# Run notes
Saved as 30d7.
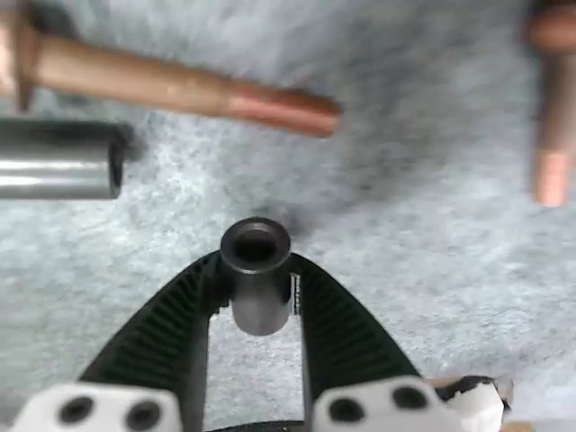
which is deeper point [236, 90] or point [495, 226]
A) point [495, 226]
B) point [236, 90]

A)

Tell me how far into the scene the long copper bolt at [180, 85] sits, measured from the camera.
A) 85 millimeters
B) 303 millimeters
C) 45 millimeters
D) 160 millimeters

A)

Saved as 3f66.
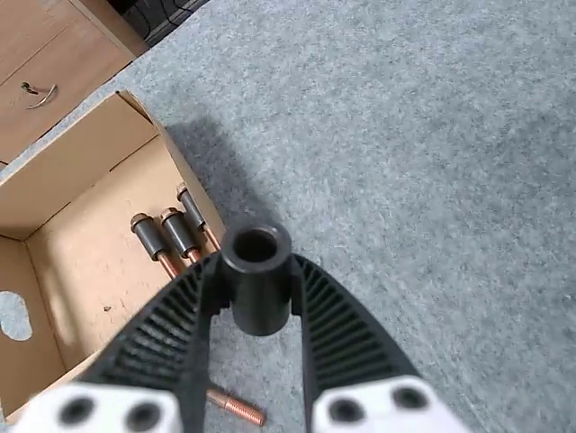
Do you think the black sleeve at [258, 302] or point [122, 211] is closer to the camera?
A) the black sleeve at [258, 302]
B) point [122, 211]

A)

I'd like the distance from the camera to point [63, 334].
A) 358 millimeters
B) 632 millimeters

A)

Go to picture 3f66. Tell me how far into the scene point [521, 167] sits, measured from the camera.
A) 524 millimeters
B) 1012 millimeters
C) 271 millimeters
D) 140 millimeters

C)

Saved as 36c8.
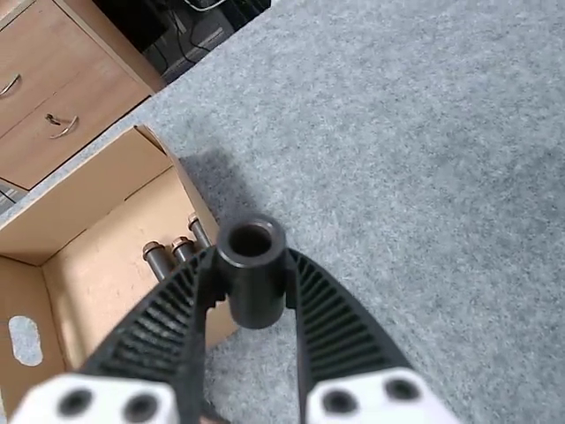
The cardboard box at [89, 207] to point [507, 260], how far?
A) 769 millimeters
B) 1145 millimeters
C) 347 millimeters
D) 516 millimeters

C)

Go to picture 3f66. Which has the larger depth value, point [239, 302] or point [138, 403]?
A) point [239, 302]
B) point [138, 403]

A)

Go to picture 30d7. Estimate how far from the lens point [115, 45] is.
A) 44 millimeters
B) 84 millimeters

B)

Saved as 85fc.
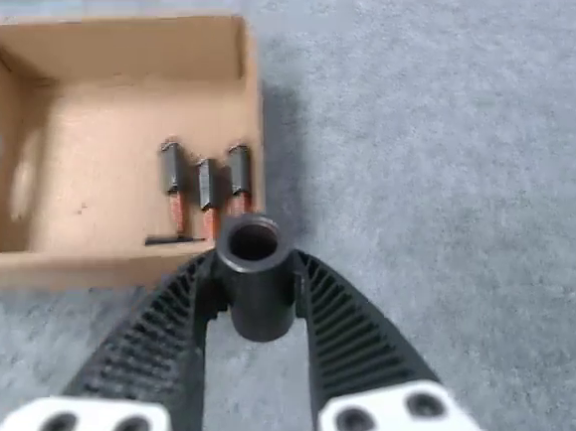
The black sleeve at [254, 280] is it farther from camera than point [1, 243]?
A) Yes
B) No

B)

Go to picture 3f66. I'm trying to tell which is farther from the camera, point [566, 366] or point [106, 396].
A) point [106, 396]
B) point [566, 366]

B)

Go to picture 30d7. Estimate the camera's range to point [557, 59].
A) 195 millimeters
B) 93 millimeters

B)

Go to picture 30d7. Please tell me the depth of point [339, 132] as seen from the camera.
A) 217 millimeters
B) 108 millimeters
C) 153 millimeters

B)

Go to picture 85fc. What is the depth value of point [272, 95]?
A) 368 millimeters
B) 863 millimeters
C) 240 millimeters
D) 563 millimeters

A)

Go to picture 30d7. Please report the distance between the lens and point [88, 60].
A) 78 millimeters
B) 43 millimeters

A)

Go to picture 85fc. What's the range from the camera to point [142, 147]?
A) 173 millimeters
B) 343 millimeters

B)

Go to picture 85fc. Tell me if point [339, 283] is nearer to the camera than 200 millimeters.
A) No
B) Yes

B)

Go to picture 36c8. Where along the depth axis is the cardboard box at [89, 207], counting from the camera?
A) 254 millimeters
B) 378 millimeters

B)

